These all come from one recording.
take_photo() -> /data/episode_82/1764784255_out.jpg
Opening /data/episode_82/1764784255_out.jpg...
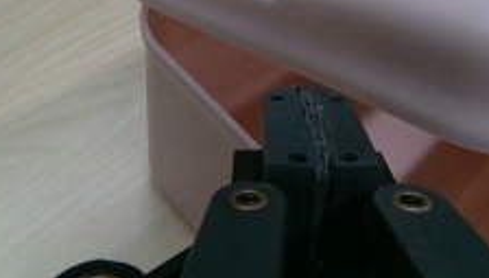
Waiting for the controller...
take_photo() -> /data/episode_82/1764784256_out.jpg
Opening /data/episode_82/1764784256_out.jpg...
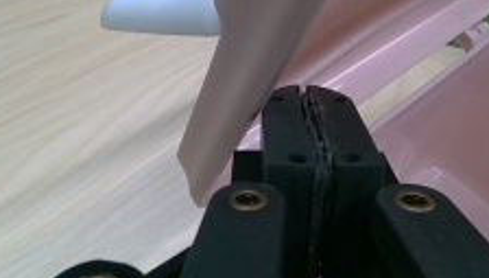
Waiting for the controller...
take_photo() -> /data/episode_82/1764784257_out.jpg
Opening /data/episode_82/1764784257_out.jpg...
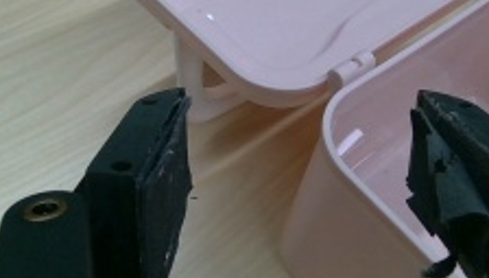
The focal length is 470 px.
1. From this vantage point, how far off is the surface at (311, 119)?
32.9 cm
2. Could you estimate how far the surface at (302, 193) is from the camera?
21.0 cm
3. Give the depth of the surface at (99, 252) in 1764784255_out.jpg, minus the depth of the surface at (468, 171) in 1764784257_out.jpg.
17.2 cm
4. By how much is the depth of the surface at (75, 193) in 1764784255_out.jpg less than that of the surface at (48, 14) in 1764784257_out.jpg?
8.2 cm
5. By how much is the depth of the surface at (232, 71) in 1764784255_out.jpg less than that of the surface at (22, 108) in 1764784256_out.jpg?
6.2 cm
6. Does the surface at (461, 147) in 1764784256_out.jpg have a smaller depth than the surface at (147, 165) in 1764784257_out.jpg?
no
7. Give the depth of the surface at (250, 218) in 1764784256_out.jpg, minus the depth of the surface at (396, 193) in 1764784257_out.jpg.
-23.5 cm
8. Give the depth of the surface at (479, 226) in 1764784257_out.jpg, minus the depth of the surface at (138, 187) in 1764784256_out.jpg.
-23.5 cm
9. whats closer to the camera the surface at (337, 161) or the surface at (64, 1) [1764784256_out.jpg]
the surface at (337, 161)
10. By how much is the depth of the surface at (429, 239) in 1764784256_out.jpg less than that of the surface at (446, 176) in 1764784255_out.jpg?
24.6 cm
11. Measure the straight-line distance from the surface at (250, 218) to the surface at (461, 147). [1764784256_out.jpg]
28.4 cm
